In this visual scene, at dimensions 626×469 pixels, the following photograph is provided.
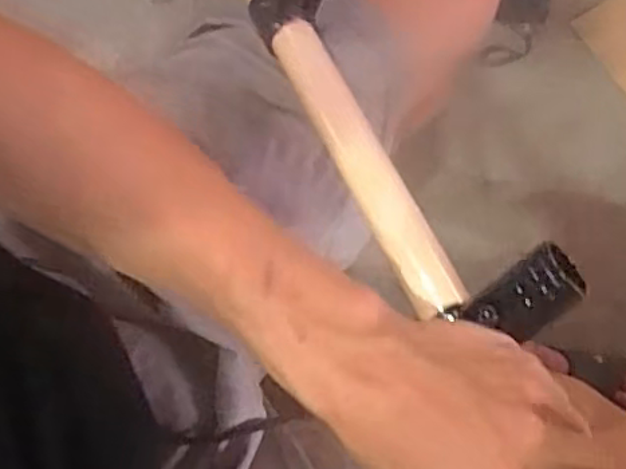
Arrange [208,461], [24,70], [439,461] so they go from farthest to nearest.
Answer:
[208,461] > [24,70] > [439,461]

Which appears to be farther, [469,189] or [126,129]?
[469,189]

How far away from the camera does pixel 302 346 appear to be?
330mm

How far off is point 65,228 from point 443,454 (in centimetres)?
19.3

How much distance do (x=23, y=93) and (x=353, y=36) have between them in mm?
193

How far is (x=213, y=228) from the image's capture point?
1.126ft

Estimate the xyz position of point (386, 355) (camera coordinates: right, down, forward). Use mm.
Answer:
(32, 50, 321)

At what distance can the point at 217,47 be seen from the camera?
0.477 m

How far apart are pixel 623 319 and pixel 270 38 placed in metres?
0.618

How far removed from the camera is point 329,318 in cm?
32.9

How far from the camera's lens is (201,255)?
13.41 inches

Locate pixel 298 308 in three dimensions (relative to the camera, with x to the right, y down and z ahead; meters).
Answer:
(-0.004, 0.031, 0.332)

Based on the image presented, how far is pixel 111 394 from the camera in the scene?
45.9 centimetres

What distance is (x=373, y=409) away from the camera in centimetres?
31.6

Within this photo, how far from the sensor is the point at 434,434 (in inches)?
11.87

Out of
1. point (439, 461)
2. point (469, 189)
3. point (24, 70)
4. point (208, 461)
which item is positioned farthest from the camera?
point (469, 189)

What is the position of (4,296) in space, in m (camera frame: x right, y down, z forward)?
(-0.153, 0.030, 0.441)

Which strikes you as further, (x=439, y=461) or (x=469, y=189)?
(x=469, y=189)

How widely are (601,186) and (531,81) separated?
17.2 cm

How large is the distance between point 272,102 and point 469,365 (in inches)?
8.59

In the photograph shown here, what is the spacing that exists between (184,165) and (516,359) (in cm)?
16.9

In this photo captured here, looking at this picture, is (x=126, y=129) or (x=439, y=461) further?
(x=126, y=129)

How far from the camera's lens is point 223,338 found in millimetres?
445
